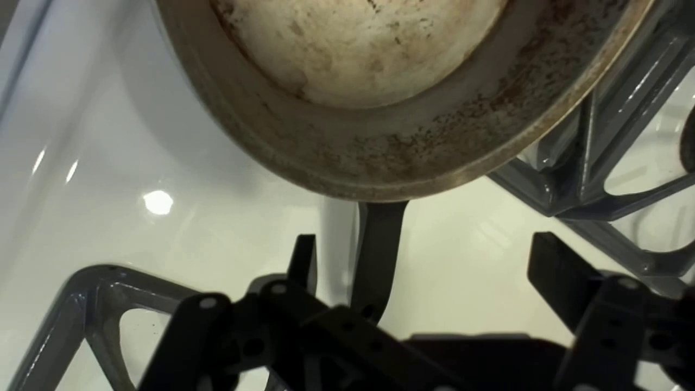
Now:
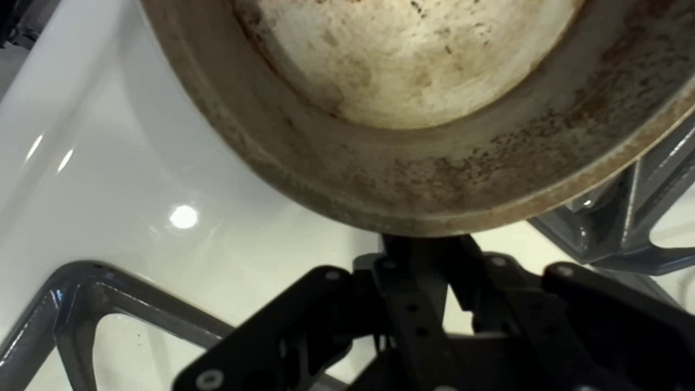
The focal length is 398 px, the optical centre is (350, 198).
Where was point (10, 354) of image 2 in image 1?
[40, 357]
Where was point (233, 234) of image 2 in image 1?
[235, 225]
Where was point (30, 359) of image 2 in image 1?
[59, 359]
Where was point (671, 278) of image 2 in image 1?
[625, 220]
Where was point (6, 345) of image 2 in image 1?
[35, 349]
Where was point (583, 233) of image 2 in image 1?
[547, 190]
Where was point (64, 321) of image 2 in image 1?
[91, 321]
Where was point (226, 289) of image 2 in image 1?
[234, 275]
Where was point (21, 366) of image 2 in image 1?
[52, 366]
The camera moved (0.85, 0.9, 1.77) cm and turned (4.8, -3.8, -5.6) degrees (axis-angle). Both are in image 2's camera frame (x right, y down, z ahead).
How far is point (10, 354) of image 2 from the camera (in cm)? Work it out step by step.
In image 1: (40, 357)
Lens distortion: small
With the camera's turn undone = (40, 357) rotated by (-4.8, 3.8, 5.6) degrees = (56, 358)
Parallax in x = 56 - 10 = 46 px
Pixels from centre = 56 - 350 = -294 px
Depth = (focal length * move right - pixels from centre * move ahead) / parallax = (398 * 0.85 - (-294) * 1.77) / 46 = (338.3 - (-520.38)) / 46 = 858.68 / 46 = 18.7 cm
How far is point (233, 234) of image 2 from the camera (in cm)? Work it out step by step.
In image 1: (235, 225)
Lens distortion: small
With the camera's turn undone = (235, 225) rotated by (-4.8, 3.8, 5.6) degrees = (259, 248)
Parallax in x = 259 - 233 = 26 px
Pixels from centre = 259 - 350 = -91 px
Depth = (focal length * move right - pixels from centre * move ahead) / parallax = (398 * 0.85 - (-91) * 1.77) / 26 = (338.3 - (-161.07)) / 26 = 499.37 / 26 = 19.2 cm
